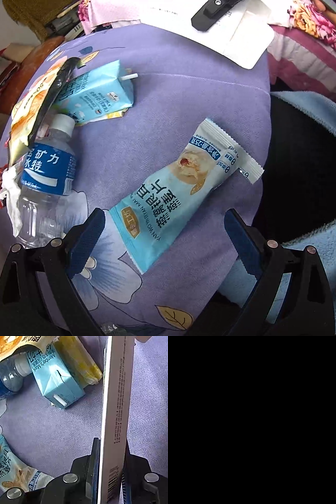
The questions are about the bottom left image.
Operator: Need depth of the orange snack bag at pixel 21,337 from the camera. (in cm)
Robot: 20.3 cm
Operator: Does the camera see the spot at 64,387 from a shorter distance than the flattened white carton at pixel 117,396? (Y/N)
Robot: N
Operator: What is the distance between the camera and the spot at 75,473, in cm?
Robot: 9.0 cm
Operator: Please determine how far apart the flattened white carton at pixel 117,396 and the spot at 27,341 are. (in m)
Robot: 0.154 m
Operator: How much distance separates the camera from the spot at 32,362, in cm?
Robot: 20.8 cm
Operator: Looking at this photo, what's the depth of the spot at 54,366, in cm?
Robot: 19.5 cm
